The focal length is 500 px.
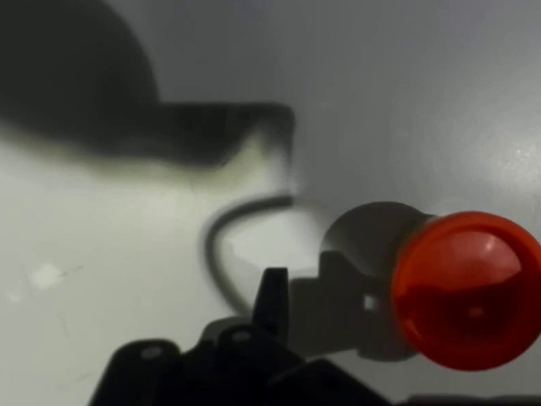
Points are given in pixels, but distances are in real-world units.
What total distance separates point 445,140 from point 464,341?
0.277 ft

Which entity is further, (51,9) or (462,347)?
(51,9)

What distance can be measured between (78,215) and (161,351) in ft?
0.413

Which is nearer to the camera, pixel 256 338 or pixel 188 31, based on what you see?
pixel 256 338

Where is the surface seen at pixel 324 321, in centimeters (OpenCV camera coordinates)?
(2.3, 5.0, 21.3)

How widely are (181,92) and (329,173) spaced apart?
68 millimetres

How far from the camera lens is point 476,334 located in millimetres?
156

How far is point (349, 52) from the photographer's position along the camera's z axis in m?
0.202

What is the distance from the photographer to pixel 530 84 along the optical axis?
19.5 cm

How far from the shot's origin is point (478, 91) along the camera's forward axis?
0.649ft

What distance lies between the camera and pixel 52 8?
21.3 centimetres

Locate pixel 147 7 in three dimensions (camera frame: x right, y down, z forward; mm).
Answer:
(-48, -77, 209)

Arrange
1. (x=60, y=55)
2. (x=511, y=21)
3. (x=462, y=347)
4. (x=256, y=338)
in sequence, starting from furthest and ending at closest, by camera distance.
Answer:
(x=60, y=55)
(x=511, y=21)
(x=462, y=347)
(x=256, y=338)

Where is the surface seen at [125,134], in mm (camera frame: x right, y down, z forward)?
(-58, -28, 214)

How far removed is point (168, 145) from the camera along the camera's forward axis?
0.699 feet

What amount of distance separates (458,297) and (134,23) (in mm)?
162

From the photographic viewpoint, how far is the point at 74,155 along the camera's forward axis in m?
0.217

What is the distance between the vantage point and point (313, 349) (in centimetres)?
21.5

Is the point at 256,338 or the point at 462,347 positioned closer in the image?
the point at 256,338

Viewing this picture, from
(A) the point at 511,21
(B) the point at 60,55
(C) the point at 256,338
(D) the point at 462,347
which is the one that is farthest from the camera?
(B) the point at 60,55

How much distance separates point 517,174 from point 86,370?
0.201m

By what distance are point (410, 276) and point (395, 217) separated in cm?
5.3

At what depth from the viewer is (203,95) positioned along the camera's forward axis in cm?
21.0
